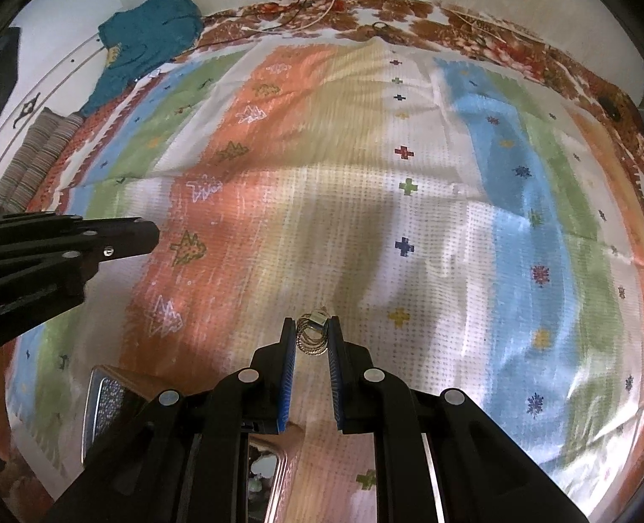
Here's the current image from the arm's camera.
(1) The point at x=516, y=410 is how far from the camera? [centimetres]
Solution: 13.6
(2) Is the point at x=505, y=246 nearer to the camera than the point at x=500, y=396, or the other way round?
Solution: point at x=500, y=396
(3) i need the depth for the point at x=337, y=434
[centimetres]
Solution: 14.8
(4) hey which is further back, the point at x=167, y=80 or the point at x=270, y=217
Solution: point at x=167, y=80
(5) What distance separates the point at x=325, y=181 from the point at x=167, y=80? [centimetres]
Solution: 53.3
